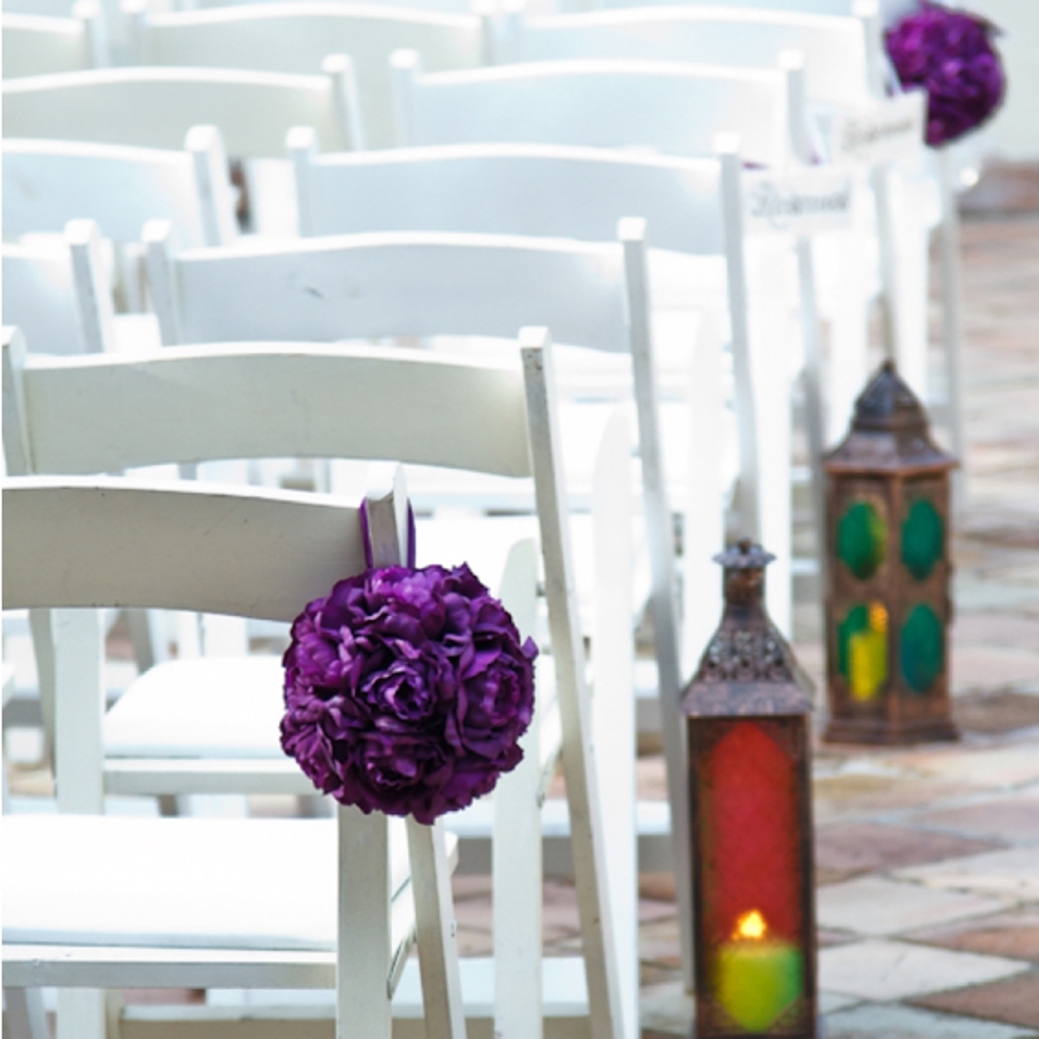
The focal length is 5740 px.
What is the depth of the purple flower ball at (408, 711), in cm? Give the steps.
Edge pixels: (427, 566), (427, 825)
Physical size ≈ 16.8 cm
Size in pixels = 825 − 566 = 259 px
Depth = focal length × physical size / size in pixels = 5740 × 16.8 / 259 = 372.3 cm
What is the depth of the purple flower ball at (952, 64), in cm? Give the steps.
Edge pixels: (922, 0), (980, 128)
Physical size ≈ 24.5 cm
Size in pixels = √((980 − 922)² + (128 − 0)²) = 141 px
Depth = focal length × physical size / size in pixels = 5740 × 24.5 / 141 = 997.4 cm
